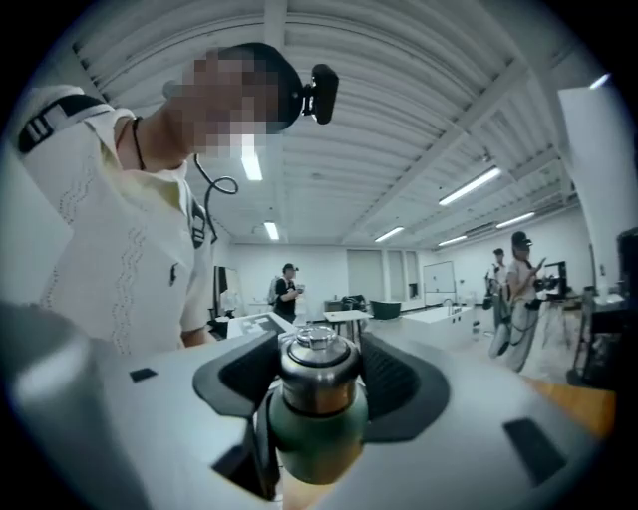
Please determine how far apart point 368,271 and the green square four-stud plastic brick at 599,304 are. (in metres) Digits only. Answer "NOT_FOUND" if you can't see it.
NOT_FOUND
